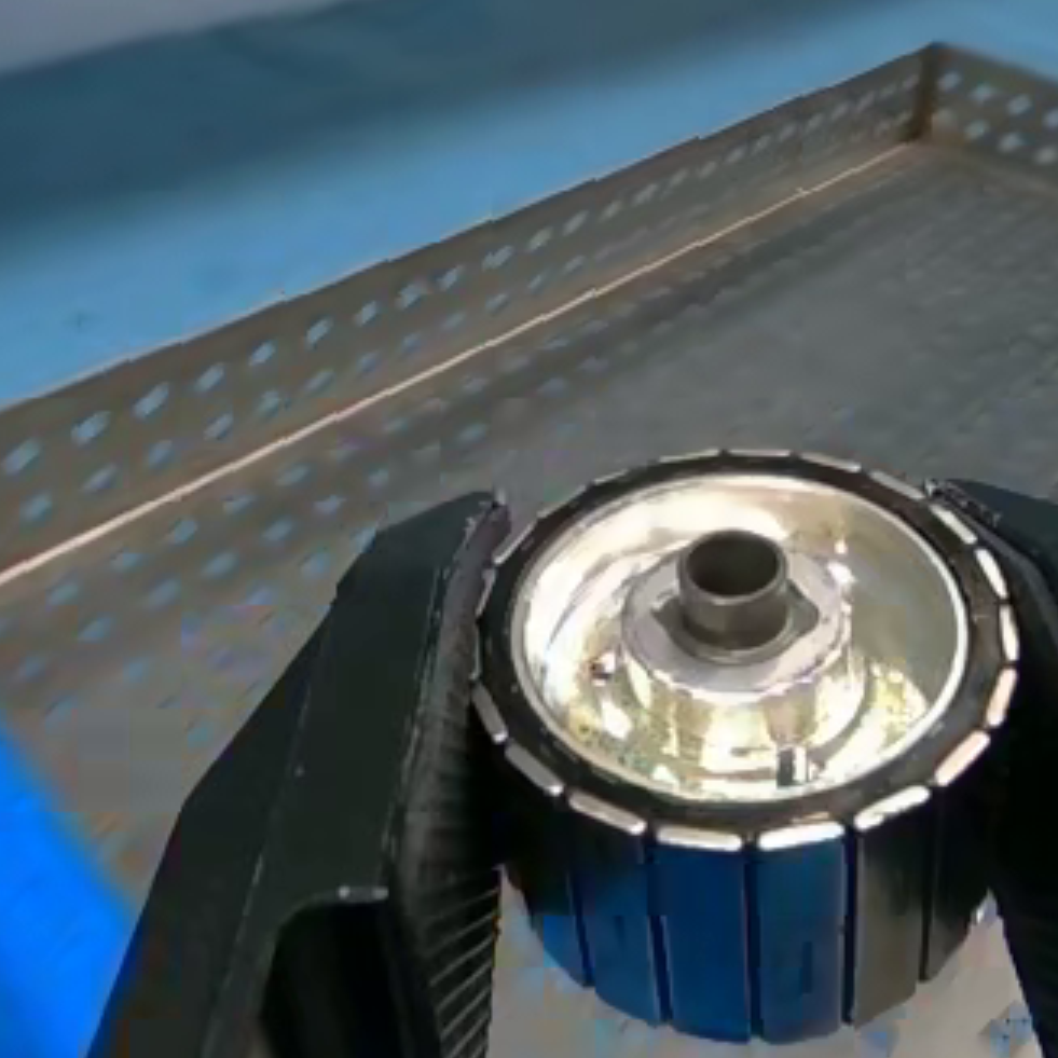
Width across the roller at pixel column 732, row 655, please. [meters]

I'd estimate 0.029 m.

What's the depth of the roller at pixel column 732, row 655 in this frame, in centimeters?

Close to 7.8 cm.

